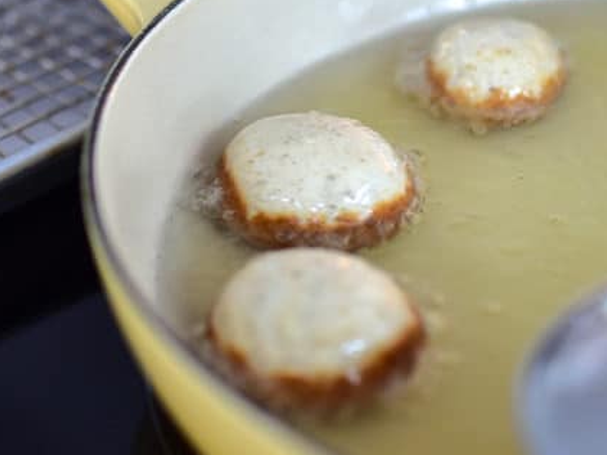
Question: gripper aperture needed for the browned dough ball at pixel (x=314, y=330), in millimetres? Return JSON.
Answer: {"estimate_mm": 44}

